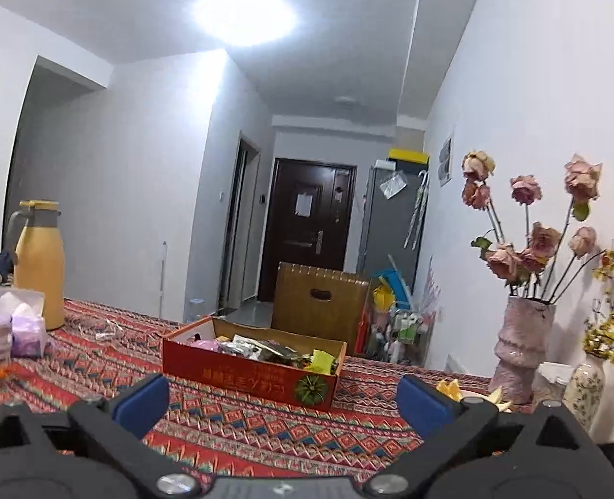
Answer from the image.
So how far away from us is the surface at <569, 231> in this picture? Use a full sentence. Answer: The camera sees the surface at <569, 231> at a depth of 2.4 feet.
How far from the camera would you say the surface at <250, 152> is? Use a full sentence. Answer: The surface at <250, 152> is at a depth of 14.5 feet.
Between the surface at <99, 377> and the surface at <225, 210>, which is nearer the lens? Use a full sentence. Answer: Checking the surface at <225, 210> against the surface at <99, 377>, the one with less depth is the surface at <99, 377>.
Please tell me whether the surface at <313, 197> or the surface at <325, 356> is farther from the camera. Use a full sentence. Answer: Checking the surface at <313, 197> against the surface at <325, 356>, the farther from the camera turns out to be the surface at <313, 197>.
